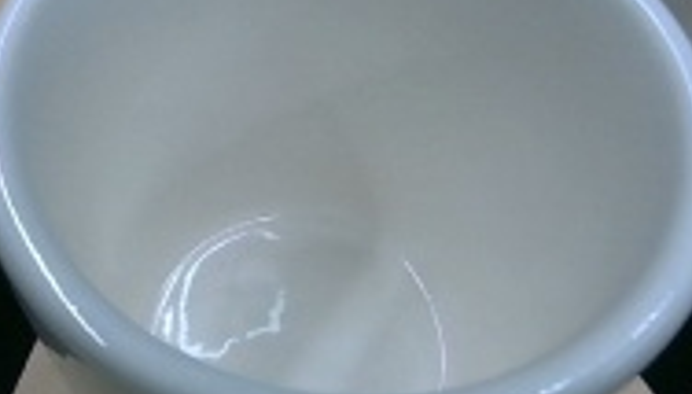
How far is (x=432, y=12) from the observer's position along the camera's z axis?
0.281ft

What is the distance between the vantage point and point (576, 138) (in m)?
0.081

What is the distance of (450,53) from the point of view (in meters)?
0.088

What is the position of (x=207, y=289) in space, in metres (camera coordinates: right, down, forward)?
(-0.020, 0.013, 0.113)

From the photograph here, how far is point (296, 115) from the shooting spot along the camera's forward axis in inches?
3.92

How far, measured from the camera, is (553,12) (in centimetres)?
7.8

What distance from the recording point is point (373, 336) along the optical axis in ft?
0.362

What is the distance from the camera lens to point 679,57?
7.0cm

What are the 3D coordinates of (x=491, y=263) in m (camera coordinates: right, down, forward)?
(0.017, 0.008, 0.098)

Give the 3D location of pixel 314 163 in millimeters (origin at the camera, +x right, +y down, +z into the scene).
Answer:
(-4, -4, 107)

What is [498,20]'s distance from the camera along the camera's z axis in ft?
0.271

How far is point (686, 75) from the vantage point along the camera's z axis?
0.228ft
